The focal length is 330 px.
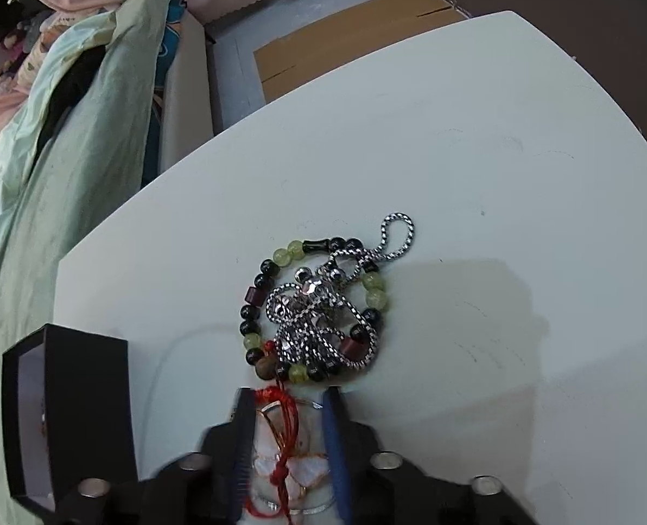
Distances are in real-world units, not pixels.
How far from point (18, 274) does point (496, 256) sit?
55.1 centimetres

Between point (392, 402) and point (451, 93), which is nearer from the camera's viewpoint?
point (392, 402)

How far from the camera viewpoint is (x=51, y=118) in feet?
1.493

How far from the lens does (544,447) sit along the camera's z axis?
0.275 ft

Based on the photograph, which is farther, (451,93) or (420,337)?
(451,93)

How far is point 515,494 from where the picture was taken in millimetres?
81

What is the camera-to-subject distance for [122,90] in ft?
1.570

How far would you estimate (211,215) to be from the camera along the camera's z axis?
0.181m

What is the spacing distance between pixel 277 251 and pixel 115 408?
133mm

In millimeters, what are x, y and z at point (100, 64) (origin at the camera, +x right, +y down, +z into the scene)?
(-452, -457, 511)

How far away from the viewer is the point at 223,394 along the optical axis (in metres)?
0.141

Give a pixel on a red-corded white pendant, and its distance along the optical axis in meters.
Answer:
(293,463), 0.116 meters

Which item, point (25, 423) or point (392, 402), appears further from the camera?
point (25, 423)

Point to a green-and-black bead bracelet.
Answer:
[314, 309]

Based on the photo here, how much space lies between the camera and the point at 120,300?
195mm

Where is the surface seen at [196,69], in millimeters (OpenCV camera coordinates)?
(-364, -616, 857)

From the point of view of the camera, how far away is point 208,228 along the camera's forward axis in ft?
0.588

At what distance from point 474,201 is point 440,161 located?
0.024 meters

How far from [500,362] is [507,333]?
0.010 metres
